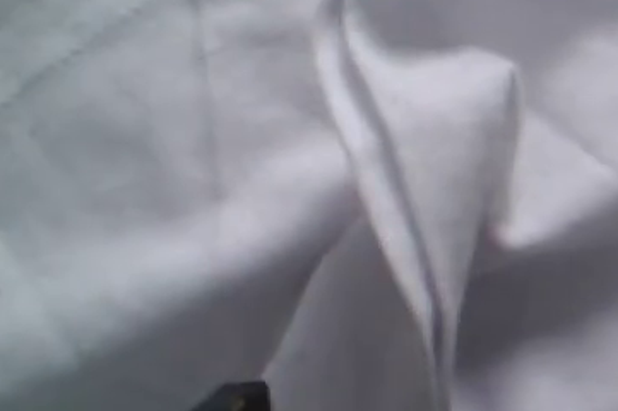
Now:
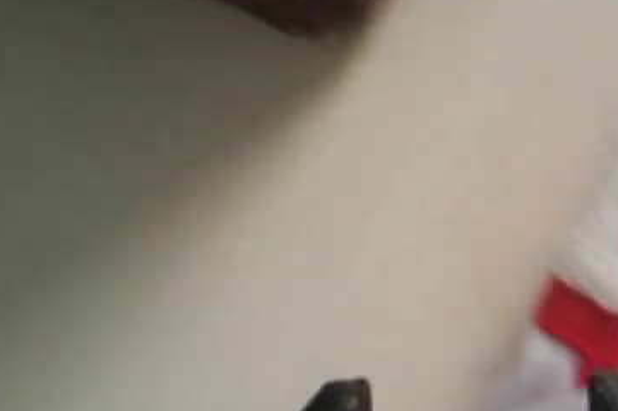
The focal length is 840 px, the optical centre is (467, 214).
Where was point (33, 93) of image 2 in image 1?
out of view
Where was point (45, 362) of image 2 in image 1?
out of view
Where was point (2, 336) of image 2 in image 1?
out of view
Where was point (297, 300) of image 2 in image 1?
out of view
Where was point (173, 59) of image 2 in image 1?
out of view
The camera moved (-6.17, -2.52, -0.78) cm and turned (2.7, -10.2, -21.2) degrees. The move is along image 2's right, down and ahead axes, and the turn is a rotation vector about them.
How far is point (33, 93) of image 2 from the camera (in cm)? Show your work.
In image 1: out of view, so can't triangulate
Depth ≈ 28.1 cm
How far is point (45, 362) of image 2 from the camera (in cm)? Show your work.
In image 1: out of view, so can't triangulate
Depth ≈ 25.2 cm
